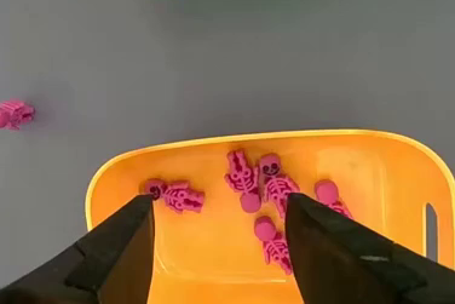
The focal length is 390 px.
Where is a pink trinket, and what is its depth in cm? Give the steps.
Position in the image: (182, 198)
Opposite edges: (150, 179), (201, 207)
Apparent span = √((201 − 150)² + (207 − 179)²) = 58 px
Actual span ≈ 3.3 cm
Depth = focal length × actual span / apparent span = 390 × 3.3 / 58 = 22.2 cm
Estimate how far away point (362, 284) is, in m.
0.07
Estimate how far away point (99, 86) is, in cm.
23.2
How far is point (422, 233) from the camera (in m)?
0.18
